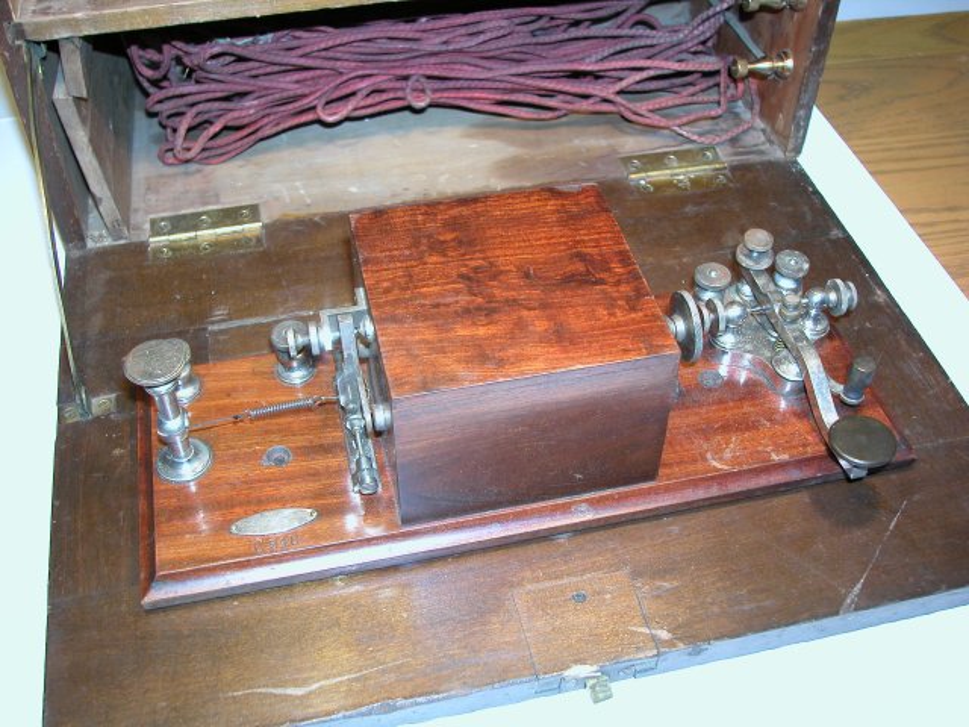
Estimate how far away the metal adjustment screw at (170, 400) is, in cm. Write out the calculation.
Endpoints: (150, 340), (190, 483)
Actual size ≈ 6.4 cm
Apparent size = √((190 - 150)² + (483 - 340)²) = 148 px
Focal length ≈ 1060 px
Depth = focal length × actual size / apparent size = 1060 × 6.4 / 148 = 45.8 cm
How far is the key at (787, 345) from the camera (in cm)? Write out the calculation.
Endpoints: (673, 293), (897, 451)
Actual size ≈ 12.6 cm
Apparent size = √((897 - 673)² + (451 - 293)²) = 274 px
Depth = focal length × actual size / apparent size = 1060 × 12.6 / 274 = 48.7 cm
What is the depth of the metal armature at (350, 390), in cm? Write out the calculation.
Endpoints: (320, 310), (364, 494)
Actual size ≈ 8.3 cm
Apparent size = √((364 - 320)² + (494 - 310)²) = 189 px
Depth = focal length × actual size / apparent size = 1060 × 8.3 / 189 = 46.6 cm
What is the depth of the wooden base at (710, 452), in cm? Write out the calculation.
Endpoints: (147, 517), (806, 397)
Actual size ≈ 32.5 cm
Apparent size = √((806 - 147)² + (517 - 397)²) = 670 px
Depth = focal length × actual size / apparent size = 1060 × 32.5 / 670 = 51.4 cm
